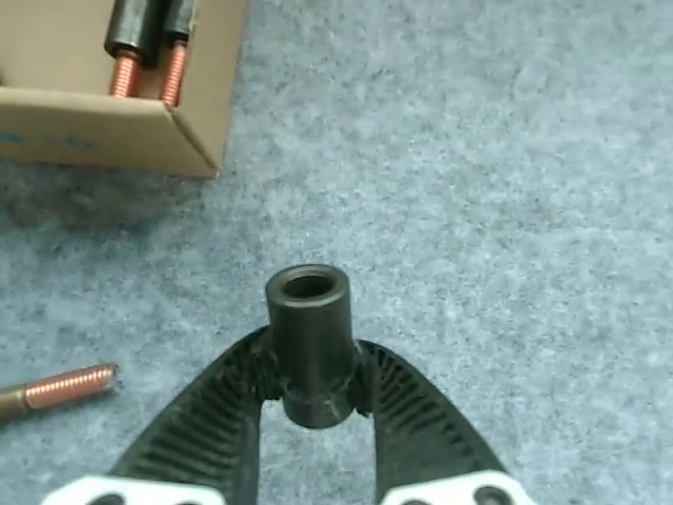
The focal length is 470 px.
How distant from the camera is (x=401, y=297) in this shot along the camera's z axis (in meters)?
0.168

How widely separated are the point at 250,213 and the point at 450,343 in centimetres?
8.5

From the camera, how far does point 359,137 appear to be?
0.178 meters

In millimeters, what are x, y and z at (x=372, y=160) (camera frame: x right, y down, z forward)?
(9, -35, 177)

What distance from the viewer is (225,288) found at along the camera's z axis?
0.168 meters

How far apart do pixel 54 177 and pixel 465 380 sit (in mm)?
166

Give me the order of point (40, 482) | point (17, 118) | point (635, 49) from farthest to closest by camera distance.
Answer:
1. point (635, 49)
2. point (40, 482)
3. point (17, 118)

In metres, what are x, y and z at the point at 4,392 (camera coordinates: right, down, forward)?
(-0.112, 0.045, 0.154)

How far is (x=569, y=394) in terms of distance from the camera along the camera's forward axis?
16.3cm

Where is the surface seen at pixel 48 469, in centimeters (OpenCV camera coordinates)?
(-10.0, 7.3, 15.9)

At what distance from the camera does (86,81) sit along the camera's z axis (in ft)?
0.590

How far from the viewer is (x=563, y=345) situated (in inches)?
6.54

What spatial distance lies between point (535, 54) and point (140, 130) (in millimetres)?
147

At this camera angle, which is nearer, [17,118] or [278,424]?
[17,118]

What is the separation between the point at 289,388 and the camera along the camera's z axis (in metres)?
0.109

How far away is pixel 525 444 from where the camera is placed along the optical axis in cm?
16.1

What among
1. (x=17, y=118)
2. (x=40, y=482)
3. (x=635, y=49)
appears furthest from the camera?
(x=635, y=49)

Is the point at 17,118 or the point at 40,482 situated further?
the point at 40,482

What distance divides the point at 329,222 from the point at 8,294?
11.7 cm

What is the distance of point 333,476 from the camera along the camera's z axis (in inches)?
6.24

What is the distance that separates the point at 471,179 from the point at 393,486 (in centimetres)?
12.4

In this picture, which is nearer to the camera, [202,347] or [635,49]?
[202,347]

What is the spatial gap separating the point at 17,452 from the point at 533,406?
176 mm
